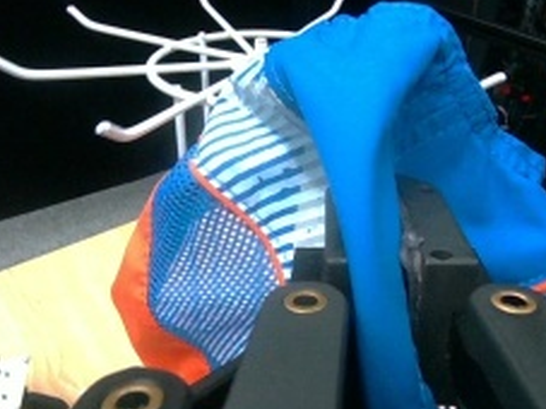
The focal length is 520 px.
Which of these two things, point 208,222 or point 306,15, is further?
point 306,15

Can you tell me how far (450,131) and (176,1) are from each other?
5.395 ft

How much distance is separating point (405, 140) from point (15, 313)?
64.8 cm

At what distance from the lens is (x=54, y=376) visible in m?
0.581

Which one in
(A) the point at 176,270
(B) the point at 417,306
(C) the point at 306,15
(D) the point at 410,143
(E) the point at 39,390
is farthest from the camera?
(C) the point at 306,15

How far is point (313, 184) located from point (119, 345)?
0.556m

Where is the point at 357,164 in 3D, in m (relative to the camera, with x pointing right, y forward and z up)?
(0.014, 0.085, 0.007)

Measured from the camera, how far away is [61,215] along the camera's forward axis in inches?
65.70

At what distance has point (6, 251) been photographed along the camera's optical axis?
1.528m

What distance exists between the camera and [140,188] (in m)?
1.802

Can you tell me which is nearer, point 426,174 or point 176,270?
point 426,174

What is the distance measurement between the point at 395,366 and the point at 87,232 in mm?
1630

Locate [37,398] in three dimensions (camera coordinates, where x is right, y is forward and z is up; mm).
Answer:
(-220, 519, -183)

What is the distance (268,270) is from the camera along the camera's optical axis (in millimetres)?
118

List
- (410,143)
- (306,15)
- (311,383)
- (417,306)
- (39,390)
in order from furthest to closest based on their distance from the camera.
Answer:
(306,15) → (39,390) → (410,143) → (417,306) → (311,383)

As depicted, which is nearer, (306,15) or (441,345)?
(441,345)

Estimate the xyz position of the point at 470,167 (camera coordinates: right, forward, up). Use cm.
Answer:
(4.6, 11.8, 0.9)

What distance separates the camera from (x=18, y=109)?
1.504 meters

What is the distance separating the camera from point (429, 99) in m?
0.116

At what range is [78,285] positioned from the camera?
0.691m

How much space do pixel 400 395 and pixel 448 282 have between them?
1.8 centimetres

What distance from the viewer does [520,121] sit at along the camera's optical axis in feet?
6.190

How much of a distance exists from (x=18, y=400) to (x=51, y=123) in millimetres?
1292
